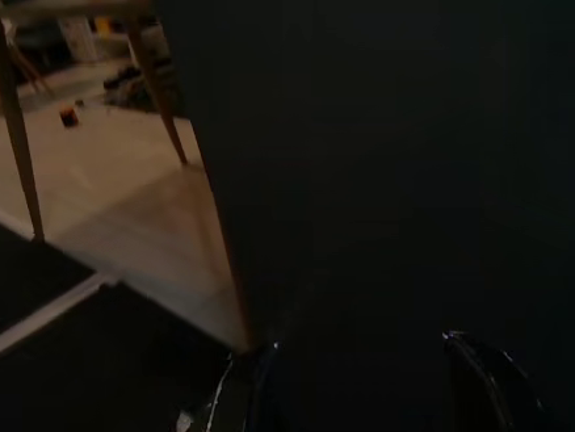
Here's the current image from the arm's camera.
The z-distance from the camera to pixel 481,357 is 0.090 m.
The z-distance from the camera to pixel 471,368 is 0.089 m.
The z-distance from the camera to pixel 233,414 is 0.081 m.
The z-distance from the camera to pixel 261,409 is 0.085 m.
